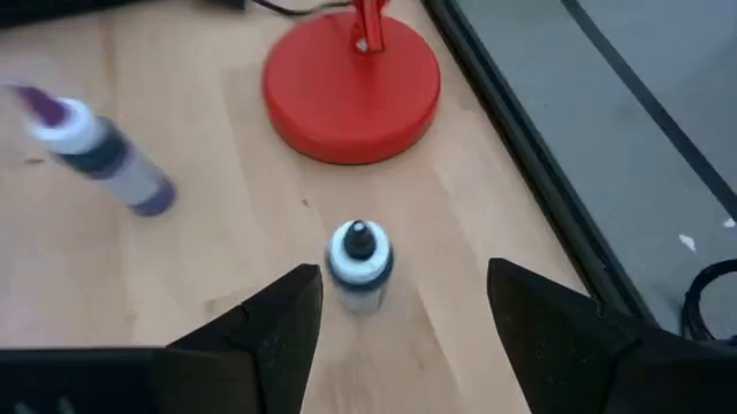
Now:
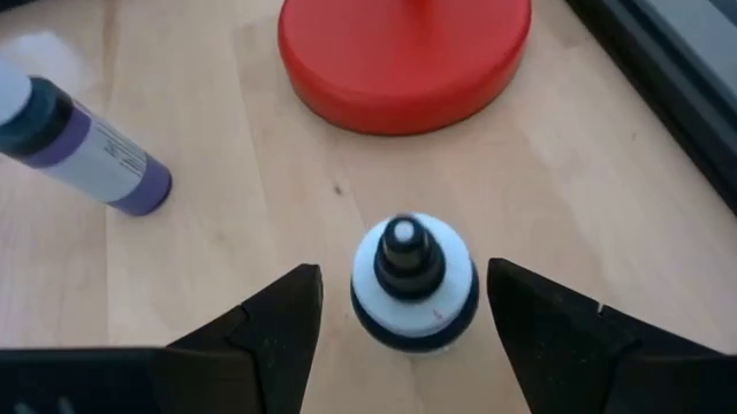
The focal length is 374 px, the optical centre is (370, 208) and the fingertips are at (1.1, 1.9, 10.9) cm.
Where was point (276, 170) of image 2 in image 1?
[259, 186]
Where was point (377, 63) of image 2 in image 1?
[335, 114]
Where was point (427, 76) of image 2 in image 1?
[370, 126]
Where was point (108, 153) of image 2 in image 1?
[141, 171]
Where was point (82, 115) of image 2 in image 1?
[129, 145]
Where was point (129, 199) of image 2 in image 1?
[145, 203]
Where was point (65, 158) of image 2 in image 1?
[114, 175]
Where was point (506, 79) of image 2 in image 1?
[423, 131]
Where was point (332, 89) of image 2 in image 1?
[302, 130]
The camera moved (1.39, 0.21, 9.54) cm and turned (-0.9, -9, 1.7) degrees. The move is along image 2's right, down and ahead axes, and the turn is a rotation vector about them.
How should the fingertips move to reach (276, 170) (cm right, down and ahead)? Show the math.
In image 1: (259, 186)
Lens distortion: small
Corrected for the turn = (259, 186) rotated by (0.9, 9, -1.7) degrees = (320, 183)
Parallax in x = 320 - 276 = 44 px
Pixels from centre = 320 - 370 = -50 px
Depth = (focal length · move right - pixels from centre · move ahead) / parallax = (374 · 1.39 - (-50) · 9.54) / 44 = (519.86 - (-477)) / 44 = 996.86 / 44 = 22.7 cm
Right of the camera = (x - centre x) · depth / focal length = (276 - 370) · 22.7 / 374 = -5.7 cm
Down from the camera = (y - centre y) · depth / focal length = (170 - 208) · 22.7 / 374 = -2.3 cm
Offset = (right, down, depth) - fingertips = (-5.7, -2.3, 22.7) - (1.1, 1.9, 10.9) = (-6.8, -4.2, 11.8) cm
Between the fingers? no
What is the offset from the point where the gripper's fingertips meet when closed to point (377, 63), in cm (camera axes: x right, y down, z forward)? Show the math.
In image 1: (335, 114)
Lens distortion: small
Corrected for the turn = (335, 114) rotated by (0.9, 9, -1.7) degrees = (391, 108)
Parallax in y = 108 - 63 = 45 px
Pixels from centre = 108 - 208 = -100 px
Depth = (focal length · move down - pixels from centre · move ahead) / parallax = (374 · 0.21 - (-100) · 9.54) / 45 = (78.54 - (-954)) / 45 = 1032.54 / 45 = 22.9 cm
Right of the camera = (x - centre x) · depth / focal length = (377 - 370) · 22.9 / 374 = 0.4 cm
Down from the camera = (y - centre y) · depth / focal length = (63 - 208) · 22.9 / 374 = -8.9 cm
Offset = (right, down, depth) - fingertips = (0.4, -8.9, 22.9) - (1.1, 1.9, 10.9) = (-0.7, -10.8, 12.0) cm
Between the fingers? no
